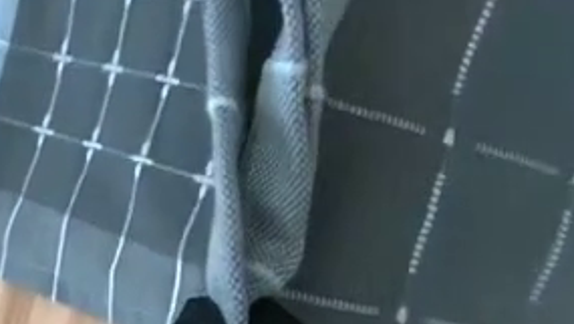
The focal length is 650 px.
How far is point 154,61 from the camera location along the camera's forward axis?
284mm

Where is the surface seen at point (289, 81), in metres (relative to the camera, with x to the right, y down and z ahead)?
(0.000, -0.013, 0.108)

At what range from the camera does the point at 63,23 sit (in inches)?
12.11

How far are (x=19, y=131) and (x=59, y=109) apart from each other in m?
0.027

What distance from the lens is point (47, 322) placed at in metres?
0.289

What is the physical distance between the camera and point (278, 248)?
106mm

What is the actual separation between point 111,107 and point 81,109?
1.8cm

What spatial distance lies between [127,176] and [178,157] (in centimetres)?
2.7

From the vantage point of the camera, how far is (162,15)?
0.284 meters

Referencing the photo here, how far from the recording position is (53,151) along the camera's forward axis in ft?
0.982

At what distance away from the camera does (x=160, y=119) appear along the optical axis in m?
0.278

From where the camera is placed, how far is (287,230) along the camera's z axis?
0.107 meters

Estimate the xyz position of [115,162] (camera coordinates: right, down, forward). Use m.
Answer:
(-0.076, 0.000, 0.284)

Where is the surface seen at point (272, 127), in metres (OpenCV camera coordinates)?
(-0.003, -0.005, 0.109)

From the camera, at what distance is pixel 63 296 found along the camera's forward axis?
28.6 cm
